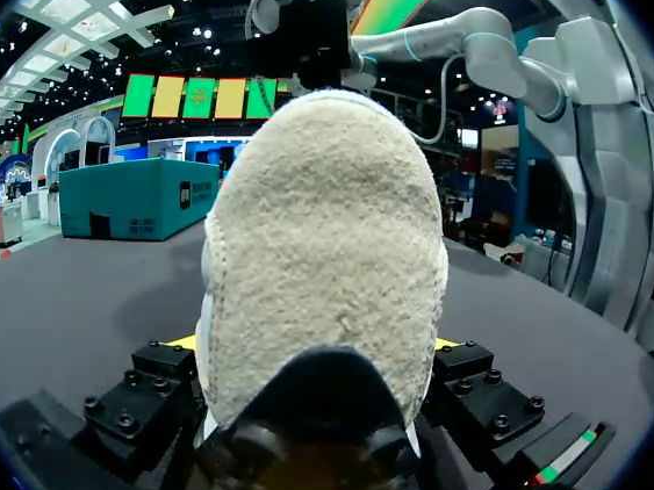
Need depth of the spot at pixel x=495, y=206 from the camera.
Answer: Maybe 125.9 in.
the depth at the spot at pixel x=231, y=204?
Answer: 2.4 in or so.
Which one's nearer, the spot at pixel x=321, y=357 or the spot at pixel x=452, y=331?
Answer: Pretty sure it's the spot at pixel x=321, y=357.
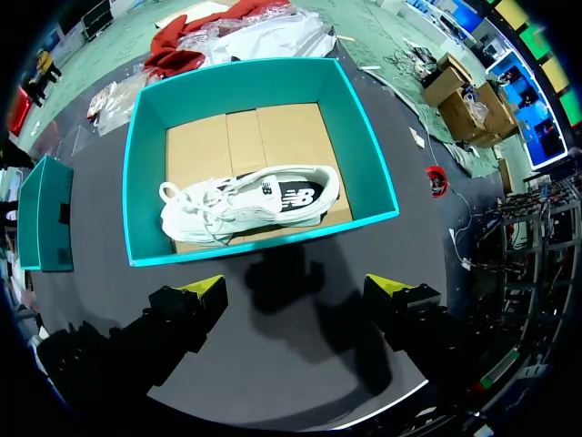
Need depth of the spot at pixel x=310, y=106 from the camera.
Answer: Maybe 15.6 in.
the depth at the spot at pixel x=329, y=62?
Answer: 10.9 in or so.
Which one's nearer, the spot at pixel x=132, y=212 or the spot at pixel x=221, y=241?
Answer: Pretty sure it's the spot at pixel x=132, y=212.
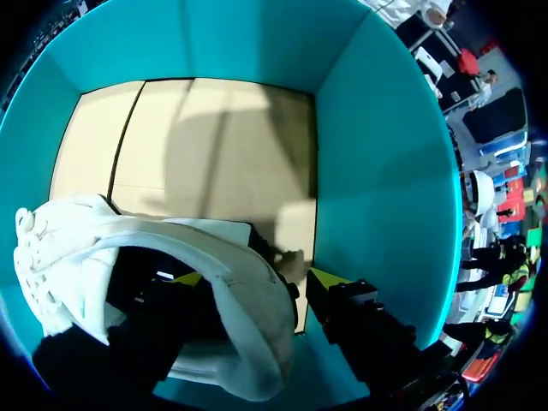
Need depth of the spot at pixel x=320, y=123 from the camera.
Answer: Maybe 6.7 in.
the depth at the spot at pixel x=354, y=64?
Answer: 4.1 in or so.
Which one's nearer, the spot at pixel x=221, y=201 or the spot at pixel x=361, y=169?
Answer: Pretty sure it's the spot at pixel x=361, y=169.
